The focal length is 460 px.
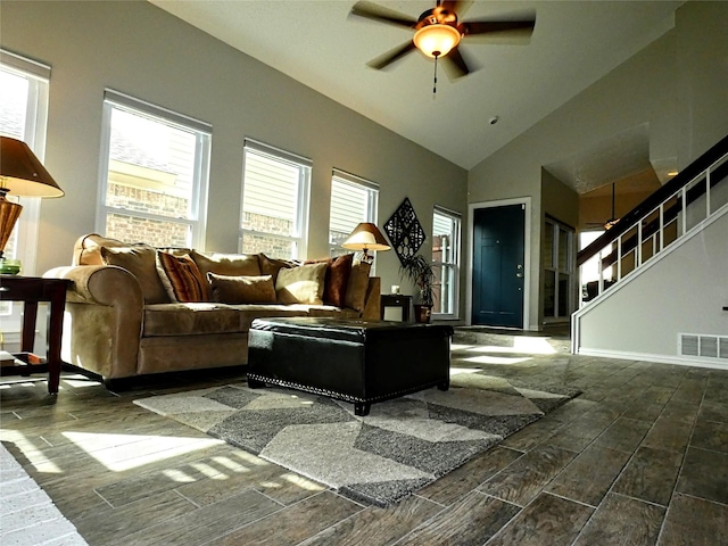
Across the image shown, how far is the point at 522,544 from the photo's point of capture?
3.55 ft

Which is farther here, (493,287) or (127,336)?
(493,287)

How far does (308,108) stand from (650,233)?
13.8 feet

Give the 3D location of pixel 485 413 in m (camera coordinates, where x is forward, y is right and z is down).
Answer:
(2.26, 0.60, 0.70)

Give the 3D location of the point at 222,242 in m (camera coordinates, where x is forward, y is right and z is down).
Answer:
(4.24, -1.32, -0.28)

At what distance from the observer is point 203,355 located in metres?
2.94

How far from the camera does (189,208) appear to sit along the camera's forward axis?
4.09m

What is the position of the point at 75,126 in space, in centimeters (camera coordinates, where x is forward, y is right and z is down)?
(329, -208, -105)

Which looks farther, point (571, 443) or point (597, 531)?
point (571, 443)

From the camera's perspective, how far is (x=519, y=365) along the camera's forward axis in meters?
3.98

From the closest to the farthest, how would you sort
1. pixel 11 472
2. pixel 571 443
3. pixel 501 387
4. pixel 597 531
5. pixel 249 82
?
pixel 597 531
pixel 11 472
pixel 571 443
pixel 501 387
pixel 249 82

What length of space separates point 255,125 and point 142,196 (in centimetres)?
134

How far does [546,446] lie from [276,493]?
1090 millimetres

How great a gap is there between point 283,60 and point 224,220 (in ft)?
5.70

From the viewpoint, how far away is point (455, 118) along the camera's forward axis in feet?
20.4

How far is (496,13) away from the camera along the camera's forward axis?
4582mm

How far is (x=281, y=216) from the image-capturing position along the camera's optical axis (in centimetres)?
488

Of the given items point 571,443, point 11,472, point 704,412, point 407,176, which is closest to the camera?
point 11,472

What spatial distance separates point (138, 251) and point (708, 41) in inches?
245

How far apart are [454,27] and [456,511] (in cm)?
302

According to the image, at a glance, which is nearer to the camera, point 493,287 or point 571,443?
point 571,443

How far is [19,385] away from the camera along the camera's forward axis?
2.62 m

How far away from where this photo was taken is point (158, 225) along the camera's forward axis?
3.86m
